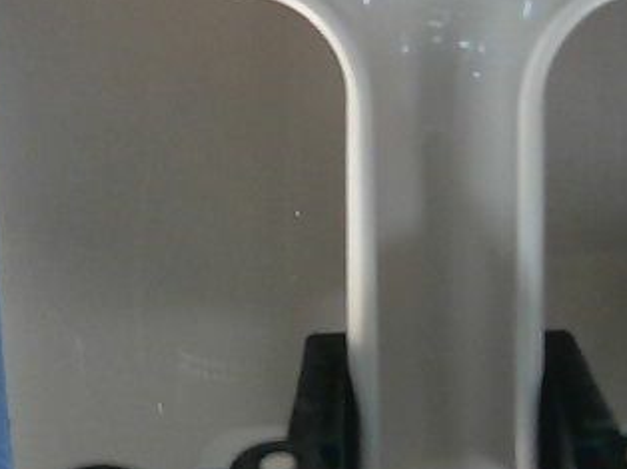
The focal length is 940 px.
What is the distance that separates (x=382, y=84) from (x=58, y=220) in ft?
0.34

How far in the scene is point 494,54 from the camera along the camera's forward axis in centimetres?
14.6

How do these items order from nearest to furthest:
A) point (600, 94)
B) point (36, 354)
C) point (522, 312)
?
point (522, 312) < point (600, 94) < point (36, 354)

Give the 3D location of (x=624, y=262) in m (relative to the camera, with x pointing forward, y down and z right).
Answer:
(0.215, 0.007, 0.072)

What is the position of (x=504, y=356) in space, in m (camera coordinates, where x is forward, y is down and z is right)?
(0.147, 0.019, 0.030)

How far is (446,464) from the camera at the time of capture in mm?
150

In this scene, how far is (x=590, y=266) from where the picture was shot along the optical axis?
0.21m

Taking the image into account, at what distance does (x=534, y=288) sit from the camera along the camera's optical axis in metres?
0.15

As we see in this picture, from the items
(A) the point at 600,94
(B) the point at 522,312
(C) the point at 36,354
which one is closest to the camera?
(B) the point at 522,312

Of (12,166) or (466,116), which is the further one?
(12,166)

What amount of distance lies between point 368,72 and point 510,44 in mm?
23

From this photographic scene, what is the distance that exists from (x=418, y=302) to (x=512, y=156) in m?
0.03

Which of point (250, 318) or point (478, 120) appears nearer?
point (478, 120)

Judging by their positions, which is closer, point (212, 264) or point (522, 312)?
point (522, 312)

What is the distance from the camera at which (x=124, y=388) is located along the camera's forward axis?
0.23 meters

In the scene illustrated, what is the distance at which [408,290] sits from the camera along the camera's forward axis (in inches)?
5.85

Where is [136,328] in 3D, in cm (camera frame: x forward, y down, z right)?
(22.6, 2.2, -4.2)

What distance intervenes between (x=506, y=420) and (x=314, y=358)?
0.03m

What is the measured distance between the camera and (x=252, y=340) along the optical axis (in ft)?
0.74

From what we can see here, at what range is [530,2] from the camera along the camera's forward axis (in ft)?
0.48

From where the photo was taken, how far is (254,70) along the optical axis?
0.21 metres

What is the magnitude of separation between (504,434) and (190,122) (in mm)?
106

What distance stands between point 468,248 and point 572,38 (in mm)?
81
